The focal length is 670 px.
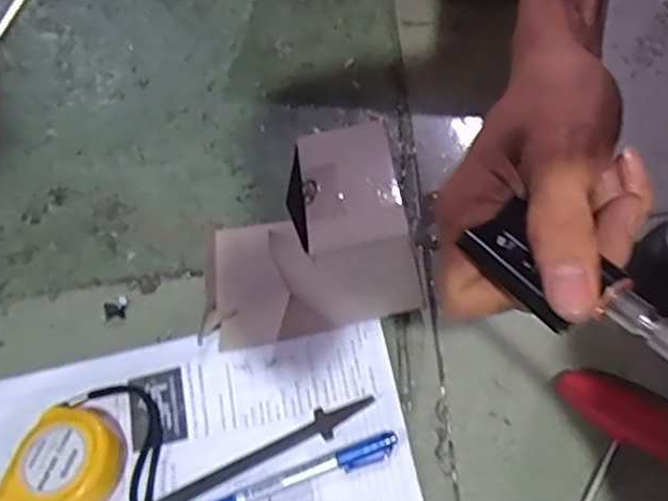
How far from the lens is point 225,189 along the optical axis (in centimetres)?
58.7

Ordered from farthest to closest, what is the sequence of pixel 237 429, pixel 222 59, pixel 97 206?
pixel 222 59, pixel 97 206, pixel 237 429

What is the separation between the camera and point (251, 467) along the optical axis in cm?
44.7

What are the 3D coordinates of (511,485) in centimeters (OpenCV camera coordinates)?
(11.2, 14.7, 41.7)

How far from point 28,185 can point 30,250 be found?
0.076 meters

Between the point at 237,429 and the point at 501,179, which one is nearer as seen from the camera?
the point at 501,179

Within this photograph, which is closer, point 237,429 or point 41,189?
point 237,429

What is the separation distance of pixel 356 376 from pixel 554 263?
26.2 cm

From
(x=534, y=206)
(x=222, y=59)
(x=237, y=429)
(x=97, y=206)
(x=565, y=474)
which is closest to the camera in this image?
(x=534, y=206)

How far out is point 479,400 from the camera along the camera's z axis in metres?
0.449

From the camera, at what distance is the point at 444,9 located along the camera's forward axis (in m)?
0.651

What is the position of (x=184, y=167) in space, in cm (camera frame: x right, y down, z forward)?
(-13.1, -7.4, 60.9)

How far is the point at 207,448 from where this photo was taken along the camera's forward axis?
0.458 metres

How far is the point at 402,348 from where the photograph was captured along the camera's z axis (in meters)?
0.474

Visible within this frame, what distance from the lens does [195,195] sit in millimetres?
588

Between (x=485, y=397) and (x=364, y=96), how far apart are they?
1.015ft

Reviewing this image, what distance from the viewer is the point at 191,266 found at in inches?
21.53

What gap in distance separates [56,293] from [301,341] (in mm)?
204

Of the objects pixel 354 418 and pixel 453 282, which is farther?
pixel 354 418

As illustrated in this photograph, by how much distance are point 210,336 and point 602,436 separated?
0.898ft

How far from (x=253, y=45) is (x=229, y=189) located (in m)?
0.187

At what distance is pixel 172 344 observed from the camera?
49.1 centimetres

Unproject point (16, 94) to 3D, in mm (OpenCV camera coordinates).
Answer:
(-315, -156, 698)
